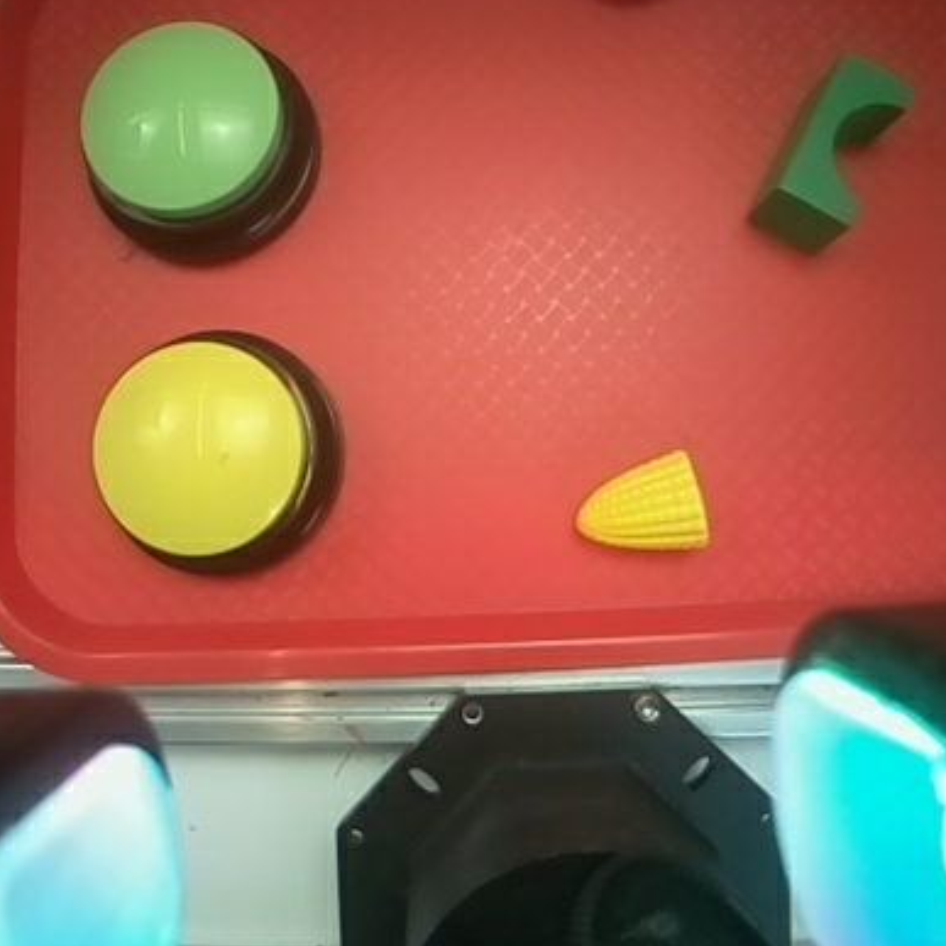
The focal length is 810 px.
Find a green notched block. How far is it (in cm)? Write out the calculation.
Location: (822, 155)
Edge pixels: (789, 242), (877, 67)
Apparent span = √((877 − 789)² + (242 − 67)²) = 196 px
Real span ≈ 7.2 cm
Distance = focal length × real span ÷ apparent span = 810 × 7.2 ÷ 196 = 29.8 cm
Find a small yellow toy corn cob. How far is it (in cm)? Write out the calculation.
Location: (644, 504)
Edge pixels: (578, 527), (702, 496)
Apparent span = √((702 − 578)² + (527 − 496)²) = 128 px
Real span ≈ 4.5 cm
Distance = focal length × real span ÷ apparent span = 810 × 4.5 ÷ 128 = 28.5 cm
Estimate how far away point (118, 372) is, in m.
0.302
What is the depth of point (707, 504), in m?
0.299
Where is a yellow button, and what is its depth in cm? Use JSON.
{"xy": [206, 448], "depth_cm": 25.7}
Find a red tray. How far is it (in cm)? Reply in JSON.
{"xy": [475, 624], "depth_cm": 29.0}
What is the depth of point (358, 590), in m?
0.296
